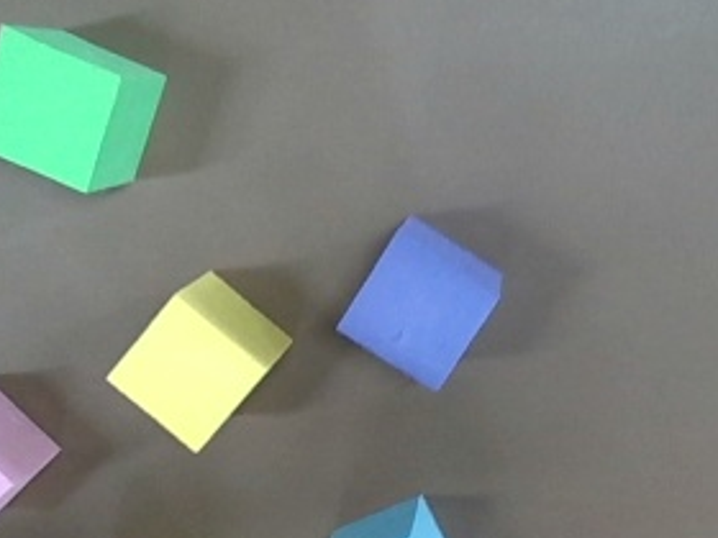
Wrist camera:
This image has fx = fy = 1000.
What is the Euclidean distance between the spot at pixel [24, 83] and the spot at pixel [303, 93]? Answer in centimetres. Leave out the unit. 13.5
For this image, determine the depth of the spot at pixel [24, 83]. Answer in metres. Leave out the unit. 0.504
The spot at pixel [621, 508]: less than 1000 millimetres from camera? Yes.
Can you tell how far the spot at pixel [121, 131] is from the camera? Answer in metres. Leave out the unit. 0.525
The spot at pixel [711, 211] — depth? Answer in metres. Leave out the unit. 0.518
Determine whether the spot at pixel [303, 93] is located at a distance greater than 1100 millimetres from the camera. No.
